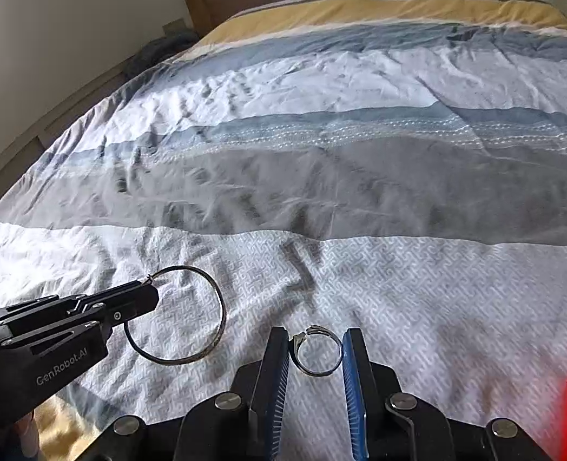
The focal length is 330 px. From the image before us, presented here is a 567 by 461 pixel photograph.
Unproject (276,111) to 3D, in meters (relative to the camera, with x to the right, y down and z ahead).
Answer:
(-0.013, -0.187, 0.502)

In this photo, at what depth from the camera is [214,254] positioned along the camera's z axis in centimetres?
29.2

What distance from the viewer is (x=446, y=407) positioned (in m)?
0.142

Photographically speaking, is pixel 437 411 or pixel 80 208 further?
pixel 80 208

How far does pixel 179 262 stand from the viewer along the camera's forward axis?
11.66 inches

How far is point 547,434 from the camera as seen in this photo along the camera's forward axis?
108 mm

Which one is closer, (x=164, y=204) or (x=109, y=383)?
(x=109, y=383)

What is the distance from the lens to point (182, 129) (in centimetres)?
56.5

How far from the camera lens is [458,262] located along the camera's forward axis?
0.203 meters

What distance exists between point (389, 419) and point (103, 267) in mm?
337

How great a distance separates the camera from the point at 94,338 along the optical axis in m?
0.133

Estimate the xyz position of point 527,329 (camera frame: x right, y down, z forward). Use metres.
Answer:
(0.144, 0.057, 0.153)

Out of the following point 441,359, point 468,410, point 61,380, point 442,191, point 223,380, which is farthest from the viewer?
point 442,191

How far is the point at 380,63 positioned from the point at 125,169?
0.501m

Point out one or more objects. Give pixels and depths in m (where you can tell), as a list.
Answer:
- bed [362,186]: 0.294 m
- ring [320,352]

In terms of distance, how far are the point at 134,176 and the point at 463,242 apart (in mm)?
451

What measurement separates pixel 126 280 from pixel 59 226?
0.265 meters

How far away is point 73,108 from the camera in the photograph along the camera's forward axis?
1444 mm
